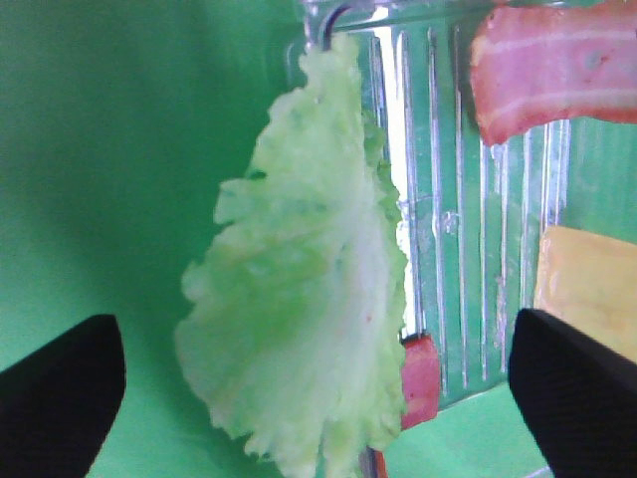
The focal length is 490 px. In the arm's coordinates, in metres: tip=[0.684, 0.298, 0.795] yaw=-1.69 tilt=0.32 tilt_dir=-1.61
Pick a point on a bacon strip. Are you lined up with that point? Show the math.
Bacon strip: pixel (547, 64)
Spot straight below the gripper: (313, 340)
Gap right in the image ≈ 0.113 m
Gap up in the image ≈ 0.064 m
Image right, in the arm's axes = (cos(yaw), sin(yaw)) = (cos(-1.69), sin(-1.69)) = (-0.119, -0.993)
Image up, in the arm's axes = (-sin(yaw), cos(yaw)) = (0.993, -0.119)
Move = gap right × image right + gap up × image up = 0.113 × (-0.119, -0.993) + 0.064 × (0.993, -0.119) = (0.050, -0.120) m
Target = tip + move = (0.684, 0.298) + (0.050, -0.120) = (0.734, 0.178) m
Distance to move = √(0.050² + (-0.120)²) = 0.130 m
Lined up (within 0.02 m)? 0.130 ≥ 0.02, so no
